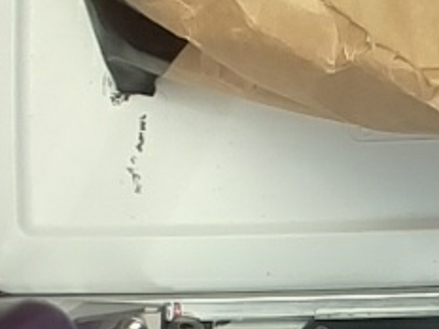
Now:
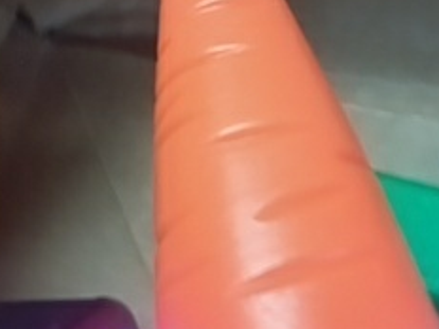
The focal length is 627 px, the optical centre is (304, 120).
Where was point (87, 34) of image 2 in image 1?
out of view
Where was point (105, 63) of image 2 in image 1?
out of view
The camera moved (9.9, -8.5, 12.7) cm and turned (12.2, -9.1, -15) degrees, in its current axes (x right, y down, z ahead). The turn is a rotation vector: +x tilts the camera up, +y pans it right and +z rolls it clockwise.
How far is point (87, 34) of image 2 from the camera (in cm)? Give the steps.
Same point in image 1: out of view, so can't triangulate
Estimated depth: about 21.4 cm
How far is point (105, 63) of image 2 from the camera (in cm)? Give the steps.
Same point in image 1: out of view, so can't triangulate
Estimated depth: about 21.0 cm
